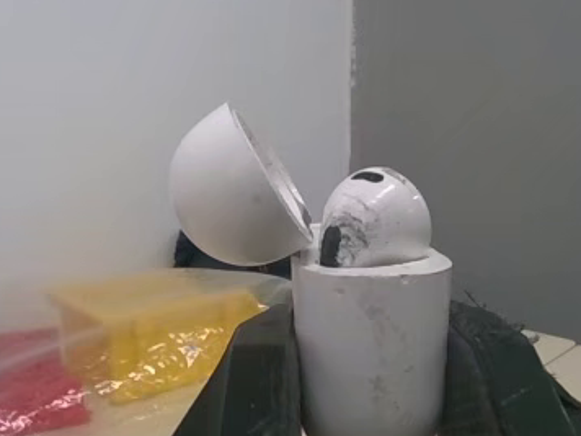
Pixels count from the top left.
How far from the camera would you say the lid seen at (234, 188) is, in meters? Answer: 0.079 metres or so.
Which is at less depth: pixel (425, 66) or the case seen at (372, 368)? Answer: The case seen at (372, 368) is in front.
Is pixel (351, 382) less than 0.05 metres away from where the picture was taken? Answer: no
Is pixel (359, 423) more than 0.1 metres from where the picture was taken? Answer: no
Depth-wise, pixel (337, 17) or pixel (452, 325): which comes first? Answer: Pixel (452, 325) is closest.
